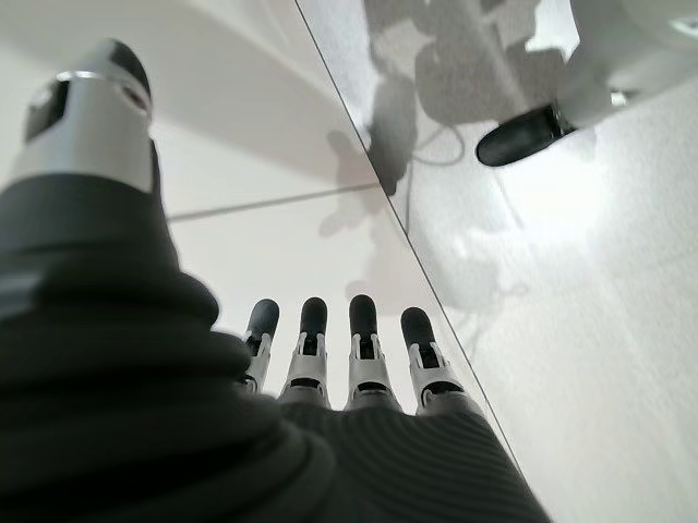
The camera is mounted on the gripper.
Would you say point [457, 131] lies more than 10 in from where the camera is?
Yes.
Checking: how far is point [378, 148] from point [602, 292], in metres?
The segment joining point [378, 148] and point [602, 292] has a length of 0.409 m.
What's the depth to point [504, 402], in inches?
Looking through the camera, point [504, 402] is about 22.0 in away.
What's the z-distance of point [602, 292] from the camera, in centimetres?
Point [602, 292] lies at roughly 52.8 cm from the camera.
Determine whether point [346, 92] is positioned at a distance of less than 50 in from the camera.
Yes.
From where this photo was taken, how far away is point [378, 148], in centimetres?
Relative to the camera, point [378, 148] sits at a depth of 59.6 cm.
